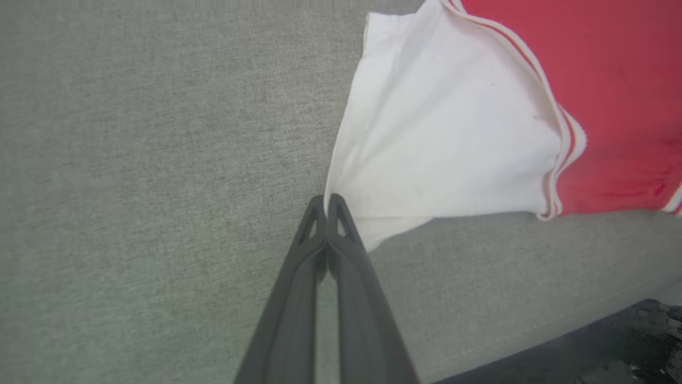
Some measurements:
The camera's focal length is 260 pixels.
1. Depth reading at point (543, 184)? [millimeters] A rough figure will do. Number only.
142
2. If I drew a straight line from point (533, 170) to the garment at pixel (441, 144), how long would it be? [millimeters] A rough figure will do. Number only.
53
3. What's the camera depth reading for point (511, 70)? [millimeters] A rough figure will do. Number only.
149
4. I need to know: is the garment at pixel (441, 144) over 80 millimeters from the camera?
yes
5. Does point (533, 170) or point (594, 38) sit farther from the camera?
point (594, 38)
6. Could you estimate how far point (370, 209) is from the camera? [millimeters] A rough figure will do. Number only.
133
